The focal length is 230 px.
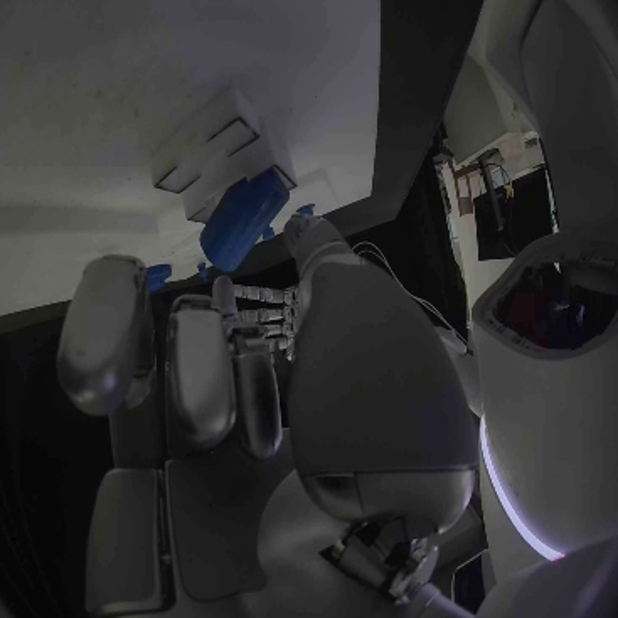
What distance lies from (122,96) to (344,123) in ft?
0.404

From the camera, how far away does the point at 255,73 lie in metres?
0.069

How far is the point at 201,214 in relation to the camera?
0.127 metres

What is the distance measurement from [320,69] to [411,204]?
135.0 cm

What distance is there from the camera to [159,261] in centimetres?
23.8

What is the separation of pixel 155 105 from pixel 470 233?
303.3cm

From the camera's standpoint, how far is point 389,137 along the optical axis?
0.524 ft

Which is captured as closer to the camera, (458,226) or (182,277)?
(182,277)

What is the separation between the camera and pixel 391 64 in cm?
8.5

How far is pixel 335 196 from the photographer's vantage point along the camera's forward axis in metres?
0.259

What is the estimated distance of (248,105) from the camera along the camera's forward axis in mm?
82

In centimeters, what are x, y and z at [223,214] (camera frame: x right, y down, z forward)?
(-4.8, -4.3, 11.8)

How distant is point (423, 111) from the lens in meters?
0.134

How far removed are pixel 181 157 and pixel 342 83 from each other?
0.274ft

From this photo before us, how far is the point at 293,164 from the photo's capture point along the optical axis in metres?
0.154

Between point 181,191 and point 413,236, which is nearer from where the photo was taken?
point 181,191

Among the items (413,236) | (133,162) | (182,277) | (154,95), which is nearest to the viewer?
(154,95)

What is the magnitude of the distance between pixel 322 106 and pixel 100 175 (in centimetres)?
11.9

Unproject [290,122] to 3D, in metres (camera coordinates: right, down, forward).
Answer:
(-0.008, -0.082, 0.108)

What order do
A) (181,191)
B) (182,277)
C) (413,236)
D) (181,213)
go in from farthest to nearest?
(413,236) > (182,277) > (181,213) > (181,191)

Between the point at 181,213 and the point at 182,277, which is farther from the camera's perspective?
the point at 182,277

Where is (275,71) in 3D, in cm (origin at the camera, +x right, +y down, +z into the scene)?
(-1.1, -7.8, 7.2)

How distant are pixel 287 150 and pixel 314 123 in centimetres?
2.5
